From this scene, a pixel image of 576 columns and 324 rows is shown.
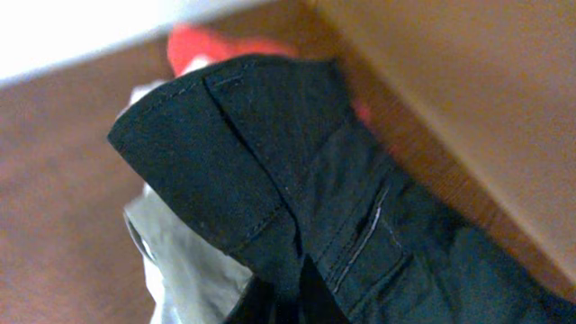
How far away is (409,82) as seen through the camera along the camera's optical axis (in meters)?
0.410

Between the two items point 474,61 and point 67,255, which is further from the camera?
point 474,61

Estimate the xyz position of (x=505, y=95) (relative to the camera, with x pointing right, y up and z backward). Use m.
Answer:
(0.250, 0.074, -0.328)

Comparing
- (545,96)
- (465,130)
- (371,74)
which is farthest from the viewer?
(371,74)

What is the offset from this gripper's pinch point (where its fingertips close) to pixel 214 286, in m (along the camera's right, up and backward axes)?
(-0.059, -0.070, -0.147)

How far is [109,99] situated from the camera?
0.297 metres

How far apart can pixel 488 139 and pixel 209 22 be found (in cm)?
38.6

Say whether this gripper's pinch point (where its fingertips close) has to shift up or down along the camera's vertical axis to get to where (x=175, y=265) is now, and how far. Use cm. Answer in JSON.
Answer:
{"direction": "down", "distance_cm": 5.0}

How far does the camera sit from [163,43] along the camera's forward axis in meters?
0.345

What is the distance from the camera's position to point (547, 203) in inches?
13.54

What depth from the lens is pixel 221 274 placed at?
9.71 inches

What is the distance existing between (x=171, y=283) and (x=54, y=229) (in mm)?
106

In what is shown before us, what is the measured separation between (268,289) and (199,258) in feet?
0.660

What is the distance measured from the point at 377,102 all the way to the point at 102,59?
1.097ft

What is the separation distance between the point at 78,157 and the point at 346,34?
38.2 centimetres

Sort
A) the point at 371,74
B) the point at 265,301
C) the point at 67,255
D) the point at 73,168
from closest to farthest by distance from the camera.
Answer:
the point at 265,301
the point at 67,255
the point at 73,168
the point at 371,74

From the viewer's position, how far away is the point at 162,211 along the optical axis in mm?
251

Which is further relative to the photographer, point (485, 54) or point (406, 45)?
point (406, 45)

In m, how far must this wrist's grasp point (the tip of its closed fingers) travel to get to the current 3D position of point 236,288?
0.169

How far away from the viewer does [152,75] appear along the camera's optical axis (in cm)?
32.3

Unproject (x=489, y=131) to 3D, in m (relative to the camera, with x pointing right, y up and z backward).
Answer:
(0.252, 0.036, -0.358)

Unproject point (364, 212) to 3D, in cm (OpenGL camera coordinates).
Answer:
(8.2, -5.4, -30.4)

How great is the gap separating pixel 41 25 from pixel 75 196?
158 millimetres

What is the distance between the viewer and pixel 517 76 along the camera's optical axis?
0.311 m

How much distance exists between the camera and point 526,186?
0.354m

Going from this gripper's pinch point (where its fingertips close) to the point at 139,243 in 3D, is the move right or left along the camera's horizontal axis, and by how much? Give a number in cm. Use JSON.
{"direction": "left", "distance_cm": 12.2}

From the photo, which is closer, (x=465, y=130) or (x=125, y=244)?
(x=125, y=244)
